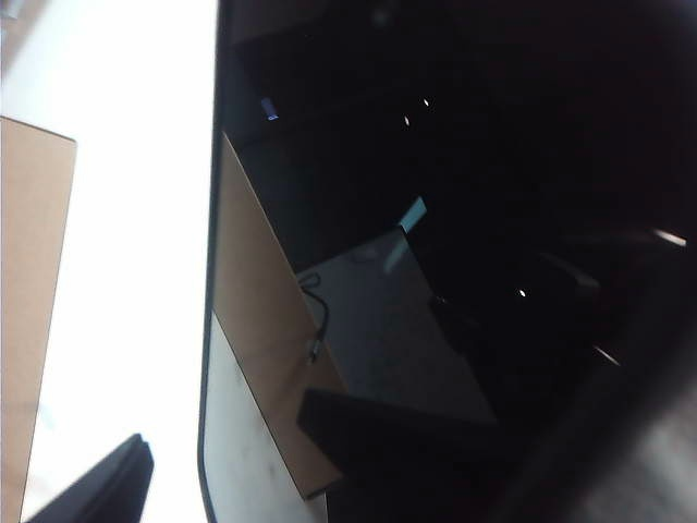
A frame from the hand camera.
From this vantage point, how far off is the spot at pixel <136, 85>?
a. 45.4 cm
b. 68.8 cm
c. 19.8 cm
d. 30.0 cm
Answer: d
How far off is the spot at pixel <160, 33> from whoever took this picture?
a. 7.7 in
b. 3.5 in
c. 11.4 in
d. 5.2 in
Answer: c
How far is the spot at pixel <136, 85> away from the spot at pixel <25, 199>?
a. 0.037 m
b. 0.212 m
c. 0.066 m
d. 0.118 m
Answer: d
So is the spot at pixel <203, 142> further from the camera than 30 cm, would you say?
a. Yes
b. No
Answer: b
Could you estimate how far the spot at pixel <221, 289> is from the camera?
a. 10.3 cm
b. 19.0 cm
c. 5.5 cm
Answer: b
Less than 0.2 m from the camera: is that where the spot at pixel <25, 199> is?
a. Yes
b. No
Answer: b
